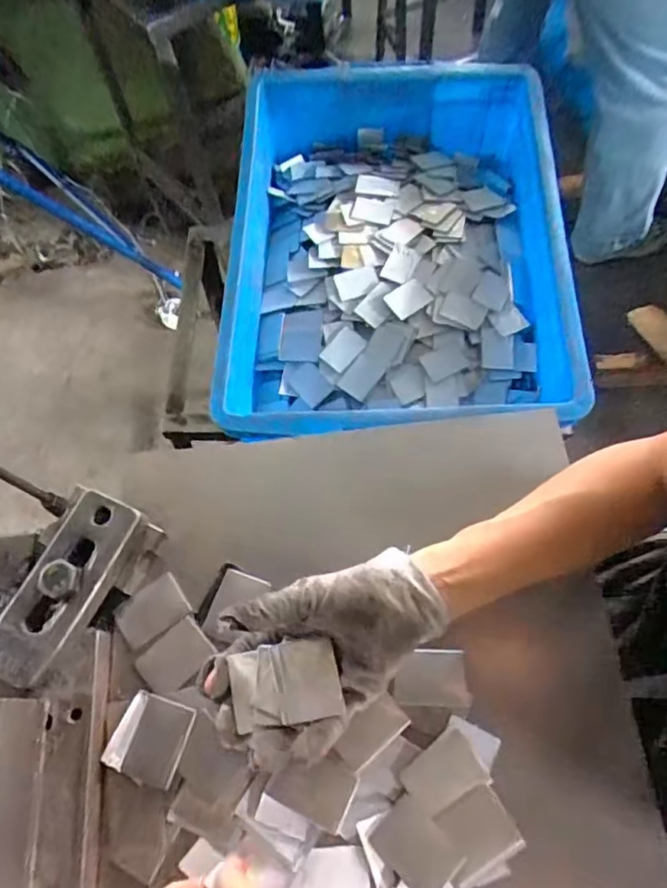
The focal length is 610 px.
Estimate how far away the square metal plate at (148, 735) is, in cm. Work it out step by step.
Edges: (167, 698), (131, 780)
True size ≈ 5.9 cm
Apparent size = √((167 − 131)² + (780 − 698)²) = 90 px
Depth = focal length × true size ÷ apparent size = 610 × 5.9 ÷ 90 = 40.0 cm
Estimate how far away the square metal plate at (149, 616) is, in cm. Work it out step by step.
Edges: (121, 634), (182, 590)
True size ≈ 5.4 cm
Apparent size = √((182 − 121)² + (634 − 590)²) = 75 px
Depth = focal length × true size ÷ apparent size = 610 × 5.4 ÷ 75 = 43.9 cm
